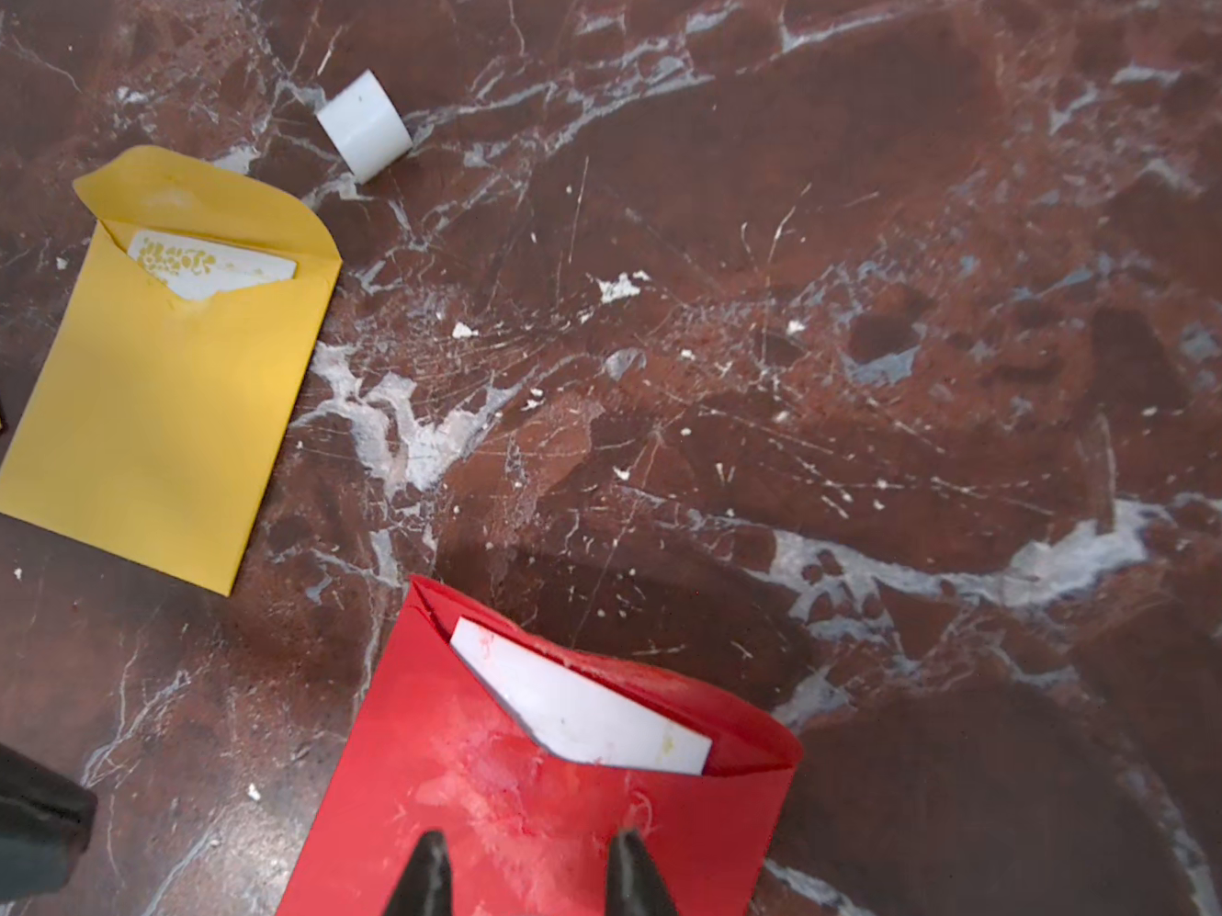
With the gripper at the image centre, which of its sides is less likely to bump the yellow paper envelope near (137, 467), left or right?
Right
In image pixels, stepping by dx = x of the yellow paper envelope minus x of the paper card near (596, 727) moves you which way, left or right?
Left
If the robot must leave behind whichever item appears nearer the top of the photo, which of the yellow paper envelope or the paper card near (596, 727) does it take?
The paper card
